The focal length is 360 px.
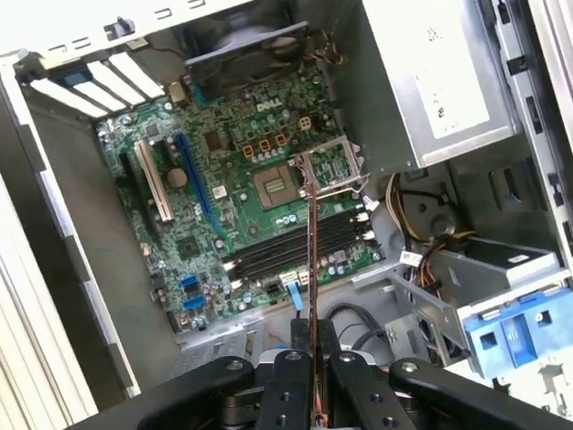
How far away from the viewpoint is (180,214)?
388 millimetres

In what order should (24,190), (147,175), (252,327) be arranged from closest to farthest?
1. (24,190)
2. (147,175)
3. (252,327)

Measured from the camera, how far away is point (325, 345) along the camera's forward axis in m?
0.132

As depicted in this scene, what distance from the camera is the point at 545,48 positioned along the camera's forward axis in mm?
242

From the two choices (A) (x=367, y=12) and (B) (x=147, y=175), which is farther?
(B) (x=147, y=175)

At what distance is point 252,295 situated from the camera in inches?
15.59

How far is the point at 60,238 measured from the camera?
234mm

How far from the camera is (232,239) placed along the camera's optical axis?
1.286 feet

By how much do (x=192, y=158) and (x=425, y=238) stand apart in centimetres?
27.5

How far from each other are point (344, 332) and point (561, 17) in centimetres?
34.0

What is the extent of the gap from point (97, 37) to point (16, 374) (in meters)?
0.399

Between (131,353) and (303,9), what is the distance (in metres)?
0.300

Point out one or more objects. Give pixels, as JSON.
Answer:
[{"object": "ram", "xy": [313, 269]}]

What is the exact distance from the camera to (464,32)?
0.831ft

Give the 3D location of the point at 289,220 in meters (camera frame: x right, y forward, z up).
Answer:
(0.003, 0.390, -0.006)

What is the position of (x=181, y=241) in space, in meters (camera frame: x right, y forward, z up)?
(-0.112, 0.388, -0.028)

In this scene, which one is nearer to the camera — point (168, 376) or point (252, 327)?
point (168, 376)

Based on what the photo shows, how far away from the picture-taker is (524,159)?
26.5 centimetres
